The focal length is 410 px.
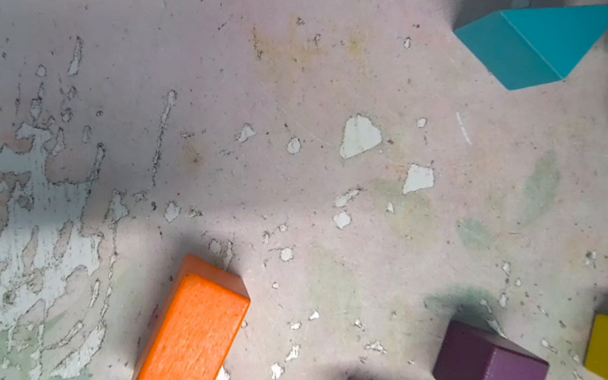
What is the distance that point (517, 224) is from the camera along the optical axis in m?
0.224

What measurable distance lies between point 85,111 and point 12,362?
11.0 centimetres

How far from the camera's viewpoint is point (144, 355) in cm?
16.3

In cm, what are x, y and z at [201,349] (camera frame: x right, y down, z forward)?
(-4.2, 5.9, 16.1)

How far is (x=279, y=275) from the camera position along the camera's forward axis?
0.641ft

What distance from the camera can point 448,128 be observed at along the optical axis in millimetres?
209

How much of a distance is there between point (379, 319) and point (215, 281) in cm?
8.8

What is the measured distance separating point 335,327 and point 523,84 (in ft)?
0.442

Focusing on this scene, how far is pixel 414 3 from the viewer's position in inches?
7.77

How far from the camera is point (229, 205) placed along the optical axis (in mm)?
186

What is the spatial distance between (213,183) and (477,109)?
0.425ft

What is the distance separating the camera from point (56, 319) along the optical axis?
17.0 cm

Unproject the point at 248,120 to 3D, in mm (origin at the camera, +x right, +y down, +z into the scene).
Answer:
(-26, -29, 183)

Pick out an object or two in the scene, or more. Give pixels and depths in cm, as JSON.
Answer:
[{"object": "orange brick", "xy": [190, 346], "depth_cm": 16.0}]

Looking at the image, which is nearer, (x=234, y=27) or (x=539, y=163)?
(x=234, y=27)

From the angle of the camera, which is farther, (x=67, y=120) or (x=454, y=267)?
(x=454, y=267)

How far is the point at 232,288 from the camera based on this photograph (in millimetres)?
166

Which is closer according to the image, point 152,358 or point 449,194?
point 152,358
